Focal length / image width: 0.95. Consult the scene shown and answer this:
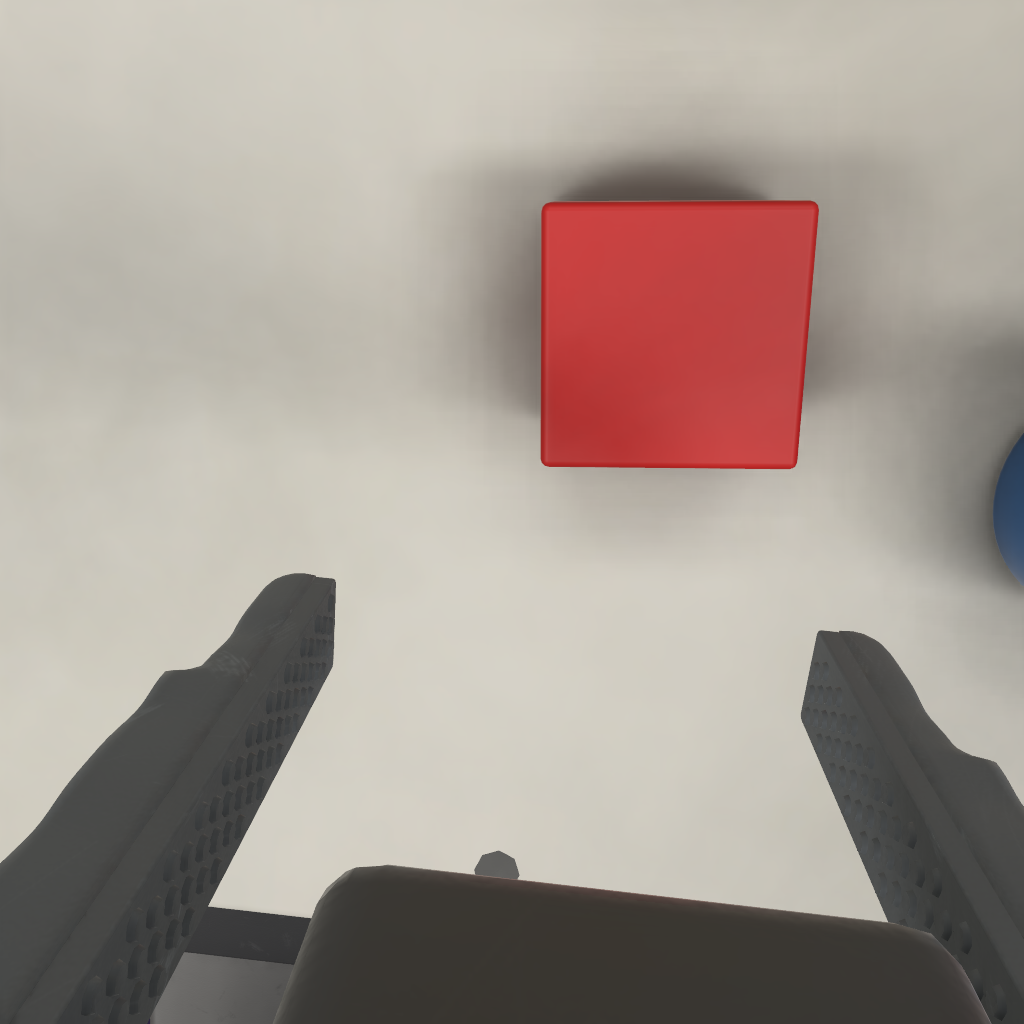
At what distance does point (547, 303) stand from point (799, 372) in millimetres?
59

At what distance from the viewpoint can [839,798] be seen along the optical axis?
0.143 m

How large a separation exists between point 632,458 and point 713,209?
5.8 centimetres

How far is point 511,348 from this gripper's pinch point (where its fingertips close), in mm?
126

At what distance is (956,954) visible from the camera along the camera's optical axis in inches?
3.99

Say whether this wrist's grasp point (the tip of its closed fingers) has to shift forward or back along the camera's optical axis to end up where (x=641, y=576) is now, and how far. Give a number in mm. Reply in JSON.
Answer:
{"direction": "forward", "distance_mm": 124}

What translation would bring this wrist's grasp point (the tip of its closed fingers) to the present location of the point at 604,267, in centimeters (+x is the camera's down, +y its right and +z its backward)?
(-7.7, 1.1, -4.9)

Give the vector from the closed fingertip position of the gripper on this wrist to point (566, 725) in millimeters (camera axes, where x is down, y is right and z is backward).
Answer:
(44, 7, -141)

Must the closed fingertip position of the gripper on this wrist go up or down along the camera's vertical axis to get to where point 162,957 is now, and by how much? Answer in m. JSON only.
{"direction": "down", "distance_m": 0.022}

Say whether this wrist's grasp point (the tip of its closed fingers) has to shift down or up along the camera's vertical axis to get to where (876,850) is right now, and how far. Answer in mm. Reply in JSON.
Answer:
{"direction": "down", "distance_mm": 20}

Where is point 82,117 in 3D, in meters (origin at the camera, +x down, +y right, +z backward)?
(-0.105, -0.114, -0.260)

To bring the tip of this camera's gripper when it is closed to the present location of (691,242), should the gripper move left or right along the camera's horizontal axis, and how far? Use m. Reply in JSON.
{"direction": "right", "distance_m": 0.029}

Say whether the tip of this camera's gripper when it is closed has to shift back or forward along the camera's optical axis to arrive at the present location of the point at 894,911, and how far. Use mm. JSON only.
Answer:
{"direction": "back", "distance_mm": 48}

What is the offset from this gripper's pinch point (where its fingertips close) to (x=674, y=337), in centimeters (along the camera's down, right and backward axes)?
(-6.2, 2.7, -5.2)

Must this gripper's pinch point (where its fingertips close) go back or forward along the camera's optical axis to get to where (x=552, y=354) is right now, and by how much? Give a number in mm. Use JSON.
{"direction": "forward", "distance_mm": 55}

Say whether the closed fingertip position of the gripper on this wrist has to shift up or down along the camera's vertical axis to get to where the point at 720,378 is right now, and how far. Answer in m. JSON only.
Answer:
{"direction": "up", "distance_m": 0.053}

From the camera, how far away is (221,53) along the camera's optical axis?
253 mm

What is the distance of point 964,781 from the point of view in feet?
0.393

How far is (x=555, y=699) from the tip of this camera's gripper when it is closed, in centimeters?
14.2
